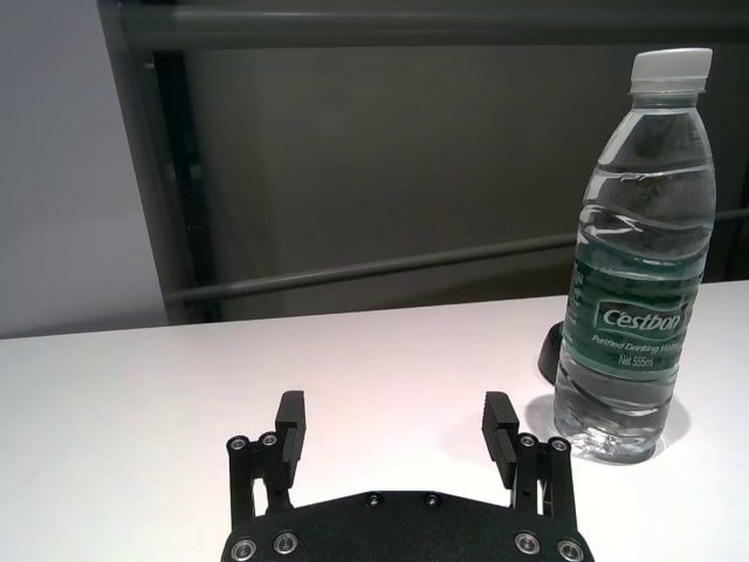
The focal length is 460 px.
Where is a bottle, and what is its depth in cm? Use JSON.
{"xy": [648, 204], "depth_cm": 21.8}
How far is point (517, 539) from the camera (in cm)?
9.6
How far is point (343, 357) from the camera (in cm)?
40.0
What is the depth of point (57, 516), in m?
0.251
